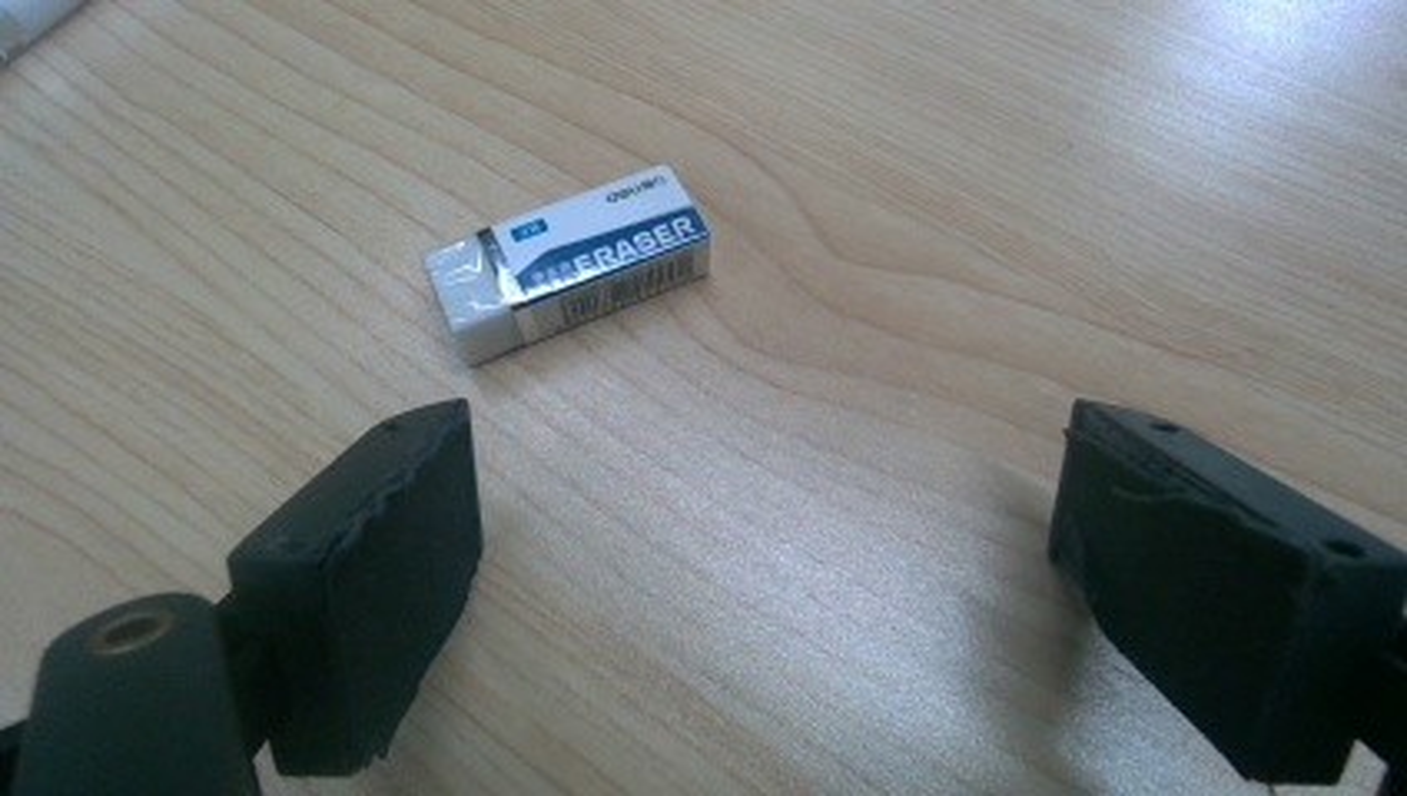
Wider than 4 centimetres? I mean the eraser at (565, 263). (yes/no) No
